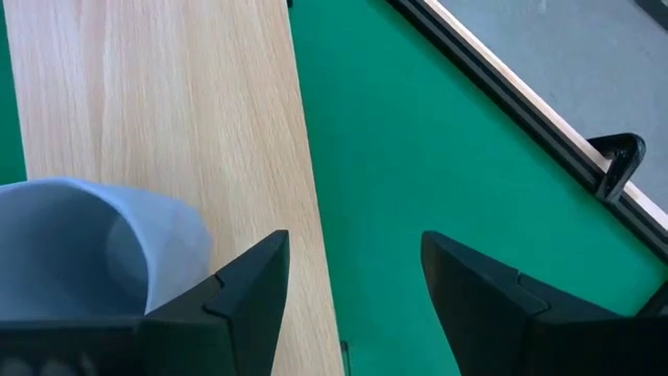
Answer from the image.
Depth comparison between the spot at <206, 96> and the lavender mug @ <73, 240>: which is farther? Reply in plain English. The spot at <206, 96>, it's more distant.
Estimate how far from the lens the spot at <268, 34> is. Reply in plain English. Maybe 24.4 cm.
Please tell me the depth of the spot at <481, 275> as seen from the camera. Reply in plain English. Depth: 7.7 cm.
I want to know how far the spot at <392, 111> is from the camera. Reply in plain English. 38.7 cm or so.
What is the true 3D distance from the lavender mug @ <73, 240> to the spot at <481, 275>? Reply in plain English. About 21.0 cm, straight-line.
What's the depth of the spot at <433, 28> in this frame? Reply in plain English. Somewhere near 38.3 cm.
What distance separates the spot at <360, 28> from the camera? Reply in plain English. It's about 39.0 cm away.
